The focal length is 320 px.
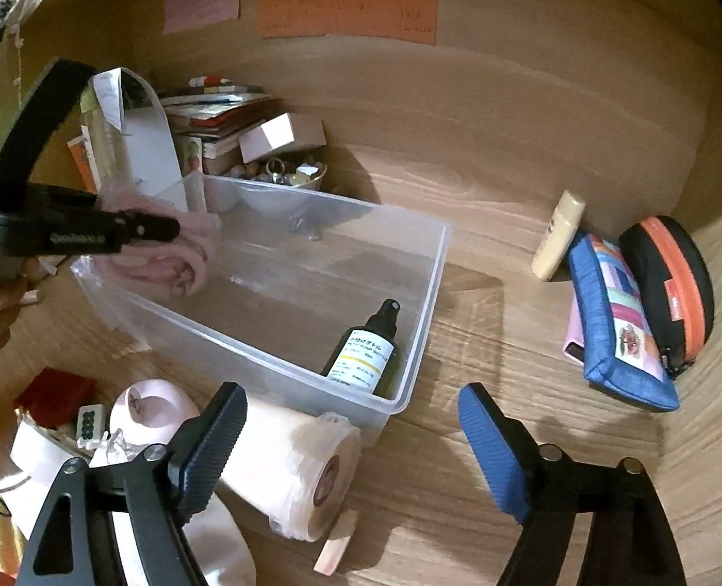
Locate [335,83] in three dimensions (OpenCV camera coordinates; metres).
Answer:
(-0.026, -0.236, 0.302)

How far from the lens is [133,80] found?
19.7 centimetres

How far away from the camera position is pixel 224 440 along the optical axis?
0.084 meters

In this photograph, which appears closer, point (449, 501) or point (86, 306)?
point (449, 501)

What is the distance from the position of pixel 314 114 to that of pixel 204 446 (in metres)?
0.366

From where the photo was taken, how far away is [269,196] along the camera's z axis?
268mm

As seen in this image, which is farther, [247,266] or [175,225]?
[247,266]

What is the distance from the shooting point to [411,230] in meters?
0.246

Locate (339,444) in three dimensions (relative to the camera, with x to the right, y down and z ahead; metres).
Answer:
(-0.009, 0.064, 0.124)

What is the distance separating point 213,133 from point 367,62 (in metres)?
0.178

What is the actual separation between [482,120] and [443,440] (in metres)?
0.297

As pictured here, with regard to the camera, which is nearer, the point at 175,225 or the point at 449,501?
the point at 449,501

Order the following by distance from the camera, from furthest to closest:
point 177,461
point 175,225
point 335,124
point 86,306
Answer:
point 335,124 > point 86,306 > point 175,225 > point 177,461

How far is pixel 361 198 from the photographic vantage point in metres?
0.388

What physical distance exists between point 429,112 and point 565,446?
13.12 inches

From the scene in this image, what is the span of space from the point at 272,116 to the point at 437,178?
0.217 m

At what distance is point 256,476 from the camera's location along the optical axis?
116 mm

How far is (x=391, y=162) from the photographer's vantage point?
347mm

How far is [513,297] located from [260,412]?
25.6 cm

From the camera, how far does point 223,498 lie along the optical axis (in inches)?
5.81

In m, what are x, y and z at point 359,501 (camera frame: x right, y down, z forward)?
(0.000, 0.121, 0.157)

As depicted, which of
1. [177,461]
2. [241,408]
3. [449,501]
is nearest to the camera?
[177,461]

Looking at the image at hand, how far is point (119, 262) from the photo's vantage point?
0.166 metres
